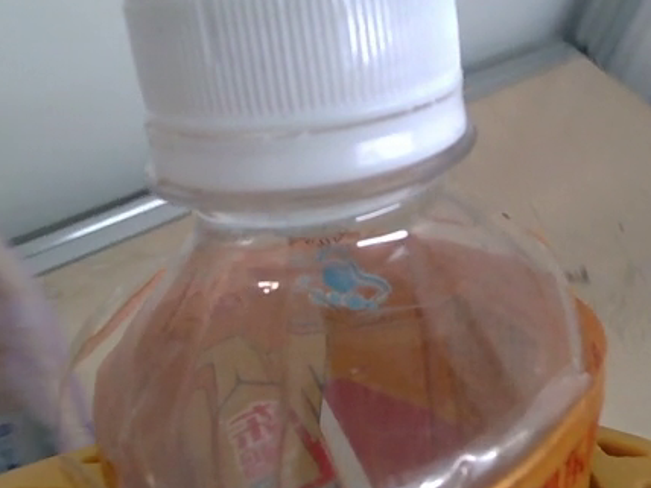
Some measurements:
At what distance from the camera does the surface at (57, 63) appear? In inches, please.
20.8 inches

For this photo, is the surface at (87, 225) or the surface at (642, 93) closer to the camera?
the surface at (87, 225)

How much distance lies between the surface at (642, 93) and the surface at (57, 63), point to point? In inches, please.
31.4 inches

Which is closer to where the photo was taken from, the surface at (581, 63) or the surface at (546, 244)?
the surface at (546, 244)

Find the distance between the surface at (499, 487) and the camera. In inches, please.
2.1 inches

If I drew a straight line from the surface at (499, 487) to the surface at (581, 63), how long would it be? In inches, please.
36.1 inches

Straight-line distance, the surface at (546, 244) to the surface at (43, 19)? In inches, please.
20.8 inches

